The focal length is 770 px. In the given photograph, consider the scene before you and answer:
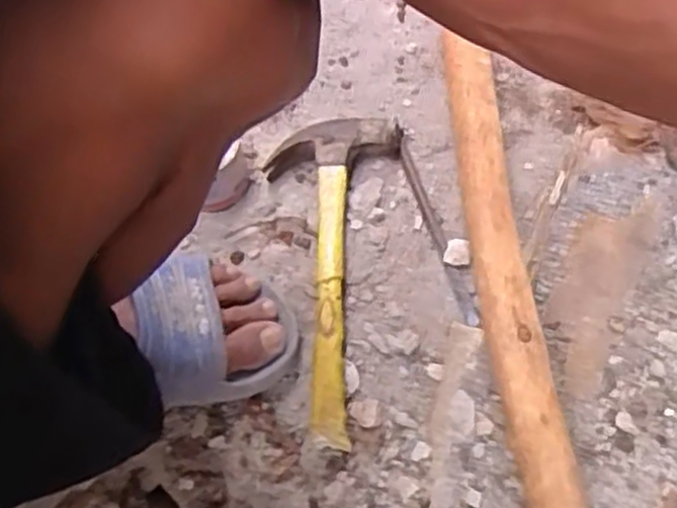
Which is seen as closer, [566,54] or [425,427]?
[566,54]

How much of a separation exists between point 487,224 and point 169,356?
25.1 centimetres

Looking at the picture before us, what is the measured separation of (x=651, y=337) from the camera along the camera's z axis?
0.555m

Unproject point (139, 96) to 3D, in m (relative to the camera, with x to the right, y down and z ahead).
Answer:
(-0.064, -0.051, 0.247)

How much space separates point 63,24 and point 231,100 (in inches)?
2.24

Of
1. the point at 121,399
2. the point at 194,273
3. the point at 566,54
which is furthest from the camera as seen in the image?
the point at 194,273

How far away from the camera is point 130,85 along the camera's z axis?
0.245m

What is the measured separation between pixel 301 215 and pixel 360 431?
0.635 feet

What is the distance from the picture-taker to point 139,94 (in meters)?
0.246

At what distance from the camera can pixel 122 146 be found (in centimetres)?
26.3

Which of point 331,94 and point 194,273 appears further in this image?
point 331,94

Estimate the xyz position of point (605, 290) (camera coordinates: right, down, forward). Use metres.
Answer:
(0.195, 0.027, 0.565)

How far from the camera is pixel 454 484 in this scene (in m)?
0.545

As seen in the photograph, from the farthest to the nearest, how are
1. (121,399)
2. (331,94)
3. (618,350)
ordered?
(331,94), (618,350), (121,399)

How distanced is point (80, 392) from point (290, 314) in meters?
0.258

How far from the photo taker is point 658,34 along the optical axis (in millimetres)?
233

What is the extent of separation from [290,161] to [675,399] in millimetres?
364

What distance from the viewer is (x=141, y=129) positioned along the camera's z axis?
25.7 cm

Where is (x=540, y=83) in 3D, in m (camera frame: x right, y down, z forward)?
(0.175, -0.148, 0.669)

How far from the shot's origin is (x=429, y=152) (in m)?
0.671

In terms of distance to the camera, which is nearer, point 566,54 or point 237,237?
point 566,54

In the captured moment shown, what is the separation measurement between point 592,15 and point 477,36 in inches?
1.87

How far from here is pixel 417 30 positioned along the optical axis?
2.441ft
